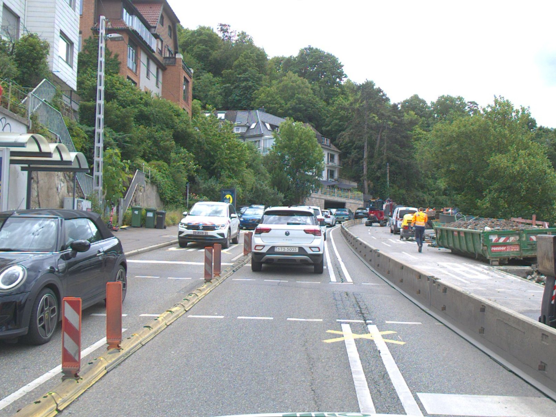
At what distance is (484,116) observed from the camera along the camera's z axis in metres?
40.6

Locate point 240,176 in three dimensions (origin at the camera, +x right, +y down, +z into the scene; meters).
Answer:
(-3.40, -2.77, 51.76)

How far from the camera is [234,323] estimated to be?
24.7 ft

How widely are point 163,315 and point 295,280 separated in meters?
4.76

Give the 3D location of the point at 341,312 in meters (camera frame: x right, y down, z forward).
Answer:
(0.96, 1.49, 8.41)

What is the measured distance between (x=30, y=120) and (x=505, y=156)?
28.9m

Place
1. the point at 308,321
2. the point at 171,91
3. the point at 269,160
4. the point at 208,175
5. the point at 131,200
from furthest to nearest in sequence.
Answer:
the point at 269,160 → the point at 171,91 → the point at 208,175 → the point at 131,200 → the point at 308,321

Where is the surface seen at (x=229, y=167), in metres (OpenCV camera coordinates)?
(-4.28, -3.52, 50.33)

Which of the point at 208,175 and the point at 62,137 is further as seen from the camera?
the point at 208,175

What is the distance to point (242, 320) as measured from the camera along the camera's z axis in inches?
303

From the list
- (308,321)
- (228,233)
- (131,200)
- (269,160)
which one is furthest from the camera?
(269,160)

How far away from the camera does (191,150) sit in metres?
47.1

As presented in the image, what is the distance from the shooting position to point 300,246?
41.5ft

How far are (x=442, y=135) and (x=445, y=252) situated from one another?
21064 millimetres

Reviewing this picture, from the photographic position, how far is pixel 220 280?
1140cm

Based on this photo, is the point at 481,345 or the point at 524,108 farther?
the point at 524,108

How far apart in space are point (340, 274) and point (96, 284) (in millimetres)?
7129

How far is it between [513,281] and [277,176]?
5585cm

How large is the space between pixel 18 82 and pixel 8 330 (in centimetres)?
2266

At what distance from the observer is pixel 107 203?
26617 mm

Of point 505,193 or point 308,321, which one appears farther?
point 505,193

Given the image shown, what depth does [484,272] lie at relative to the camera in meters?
14.8

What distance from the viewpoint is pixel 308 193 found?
74.1 meters
